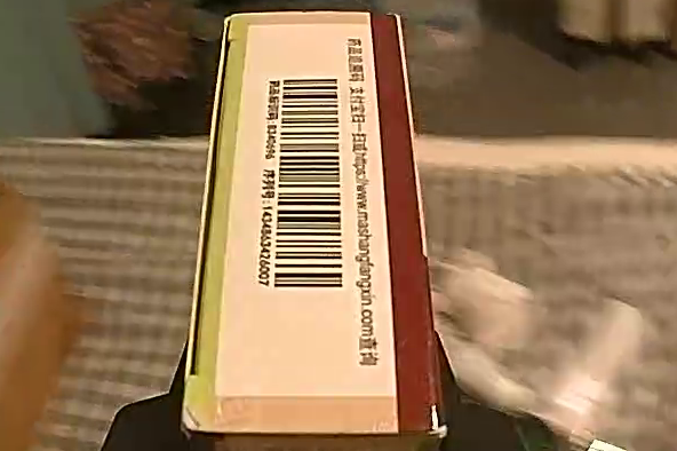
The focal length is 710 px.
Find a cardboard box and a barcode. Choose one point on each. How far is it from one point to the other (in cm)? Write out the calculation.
Cardboard box: at (312, 338), depth: about 7.9 cm
Barcode: at (305, 240), depth: about 8.7 cm
Difference across the image: about 1.0 cm
Depth difference = 8.7 - 7.9 = 0.8 cm
Distance = sqrt(difference across the image^2 + depth difference^2) = sqrt(1.0^2 + 0.8^2) = 1.3 cm
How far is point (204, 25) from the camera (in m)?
1.900
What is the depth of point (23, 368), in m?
0.379
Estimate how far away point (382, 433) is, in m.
0.072
